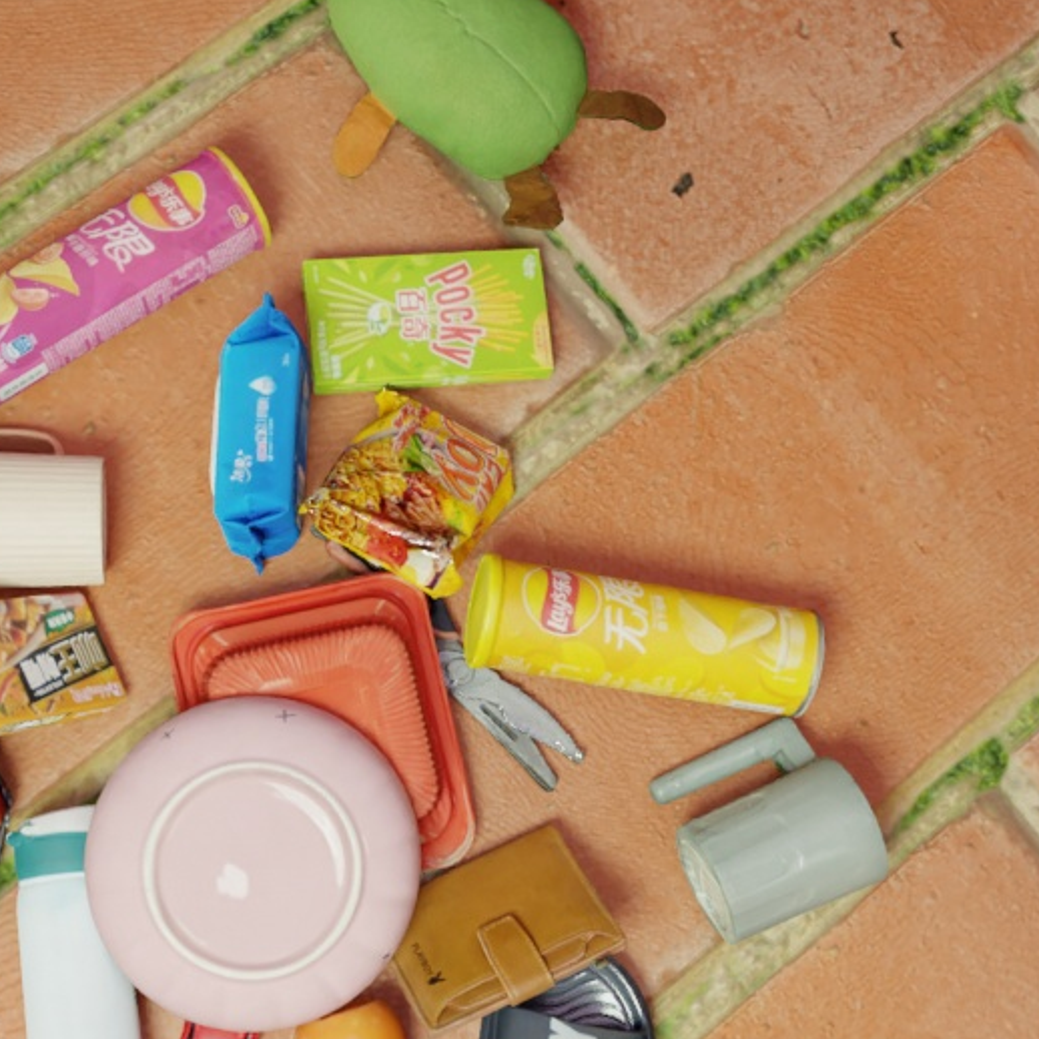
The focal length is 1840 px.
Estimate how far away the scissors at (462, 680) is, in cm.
115.4
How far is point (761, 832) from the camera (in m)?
1.09
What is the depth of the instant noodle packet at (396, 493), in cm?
114.1
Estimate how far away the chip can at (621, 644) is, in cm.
113.6
